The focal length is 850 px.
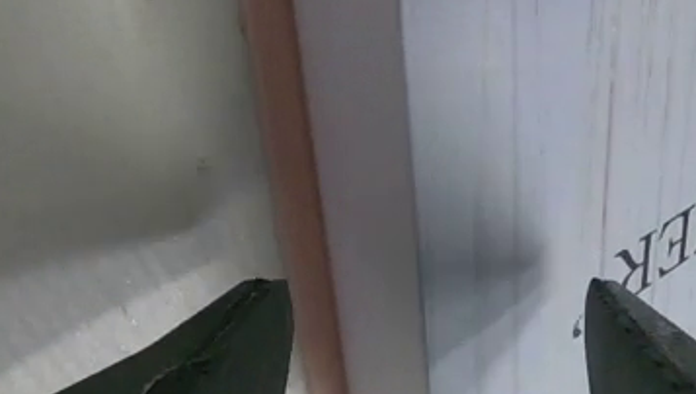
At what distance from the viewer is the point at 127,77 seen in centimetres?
13.4

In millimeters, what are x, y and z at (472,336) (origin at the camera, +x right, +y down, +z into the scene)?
(22, 25, 147)

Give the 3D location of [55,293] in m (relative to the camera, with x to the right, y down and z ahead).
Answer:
(-0.048, 0.016, 0.141)

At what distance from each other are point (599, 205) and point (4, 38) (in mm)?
104

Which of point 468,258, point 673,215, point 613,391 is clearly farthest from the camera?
point 673,215

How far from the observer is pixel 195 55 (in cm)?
13.9

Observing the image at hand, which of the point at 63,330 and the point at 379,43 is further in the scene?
the point at 63,330

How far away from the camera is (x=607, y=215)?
0.158 metres

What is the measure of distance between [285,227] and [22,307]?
4.8 cm

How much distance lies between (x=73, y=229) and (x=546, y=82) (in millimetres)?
80

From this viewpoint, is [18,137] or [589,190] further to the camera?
[589,190]

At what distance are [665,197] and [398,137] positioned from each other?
0.074 m

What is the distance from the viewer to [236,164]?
0.500ft

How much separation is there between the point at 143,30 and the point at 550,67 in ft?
0.211

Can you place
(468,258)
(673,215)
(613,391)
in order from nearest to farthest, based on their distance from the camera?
(613,391), (468,258), (673,215)

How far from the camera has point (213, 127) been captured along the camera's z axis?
14.7 centimetres

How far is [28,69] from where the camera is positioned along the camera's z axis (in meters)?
0.125

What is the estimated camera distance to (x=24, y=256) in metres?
0.135

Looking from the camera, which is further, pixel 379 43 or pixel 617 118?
pixel 617 118

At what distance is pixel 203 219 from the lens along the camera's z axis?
15.3 cm

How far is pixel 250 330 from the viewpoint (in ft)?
0.401

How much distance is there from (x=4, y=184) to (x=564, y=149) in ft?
0.293

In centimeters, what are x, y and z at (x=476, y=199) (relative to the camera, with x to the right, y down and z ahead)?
(2.0, 0.1, 13.5)
